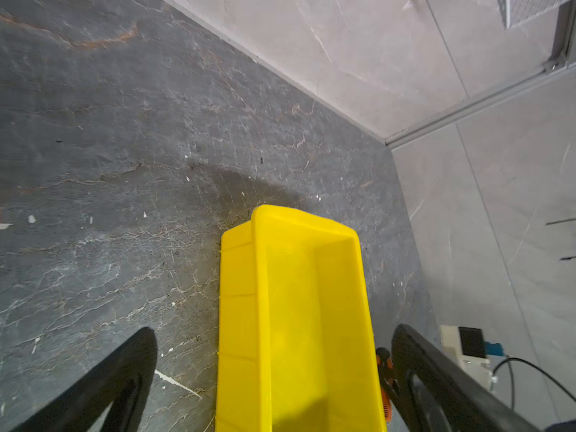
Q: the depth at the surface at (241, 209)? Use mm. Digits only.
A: 303
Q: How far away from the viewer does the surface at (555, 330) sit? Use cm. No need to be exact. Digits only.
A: 63
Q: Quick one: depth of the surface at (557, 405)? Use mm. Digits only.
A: 624
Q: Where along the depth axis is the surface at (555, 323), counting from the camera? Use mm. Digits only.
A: 629
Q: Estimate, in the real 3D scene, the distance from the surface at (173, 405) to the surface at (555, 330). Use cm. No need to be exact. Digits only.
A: 86
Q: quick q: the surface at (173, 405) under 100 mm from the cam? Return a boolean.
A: false
